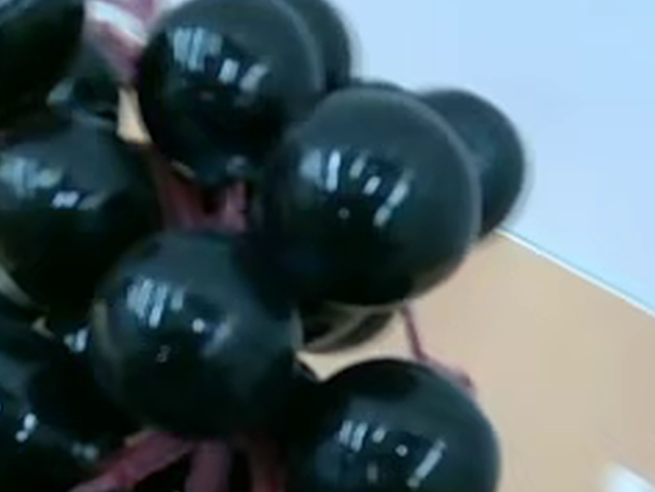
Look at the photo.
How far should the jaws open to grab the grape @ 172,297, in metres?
0.020 m.

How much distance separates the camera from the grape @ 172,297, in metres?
0.099 m.

